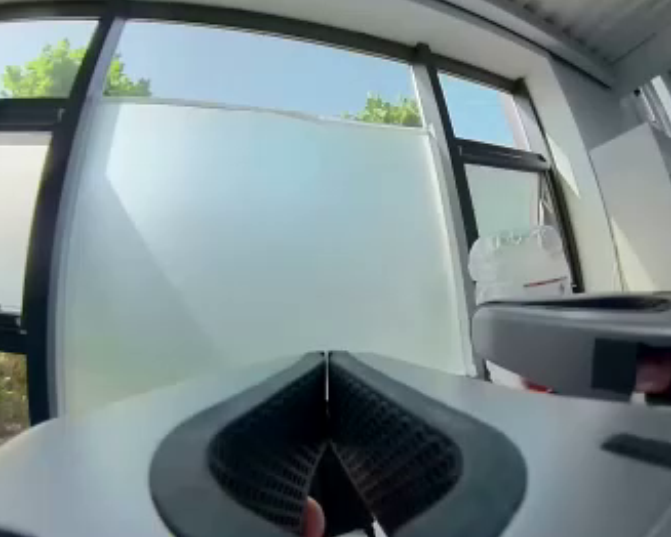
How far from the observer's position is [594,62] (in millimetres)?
1686

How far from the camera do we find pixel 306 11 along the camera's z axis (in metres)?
1.210

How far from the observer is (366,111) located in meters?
1.403

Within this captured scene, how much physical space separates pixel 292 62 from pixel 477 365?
65.96 inches

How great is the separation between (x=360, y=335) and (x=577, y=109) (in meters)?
1.969

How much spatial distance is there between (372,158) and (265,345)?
36.48 inches

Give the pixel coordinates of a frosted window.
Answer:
[232, 255]

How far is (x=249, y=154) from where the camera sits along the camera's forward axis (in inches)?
45.90

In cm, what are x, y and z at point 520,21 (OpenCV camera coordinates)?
(117.9, -144.9, 136.3)

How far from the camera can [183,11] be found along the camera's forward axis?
1.067m

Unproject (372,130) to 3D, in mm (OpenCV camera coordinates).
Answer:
(185, -661, 1385)

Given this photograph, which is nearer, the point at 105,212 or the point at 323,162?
the point at 105,212

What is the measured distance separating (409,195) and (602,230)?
1.199 meters

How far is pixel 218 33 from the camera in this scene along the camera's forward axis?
3.876ft

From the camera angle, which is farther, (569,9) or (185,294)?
(569,9)

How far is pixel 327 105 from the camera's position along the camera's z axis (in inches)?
52.31

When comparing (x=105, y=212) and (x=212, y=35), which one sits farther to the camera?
(x=212, y=35)

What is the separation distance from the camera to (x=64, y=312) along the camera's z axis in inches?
34.39
